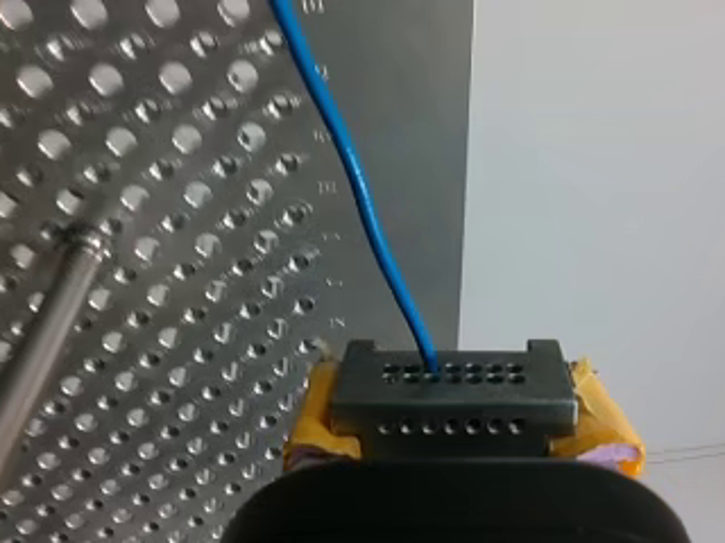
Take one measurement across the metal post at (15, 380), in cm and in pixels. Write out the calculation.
Real size ≈ 1.2 cm
Edges: (0, 373), (43, 394)
Size in the image = √((43 − 0)² + (394 − 373)²) = 48 px
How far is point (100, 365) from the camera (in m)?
0.266
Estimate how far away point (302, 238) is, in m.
0.247
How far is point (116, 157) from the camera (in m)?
0.220
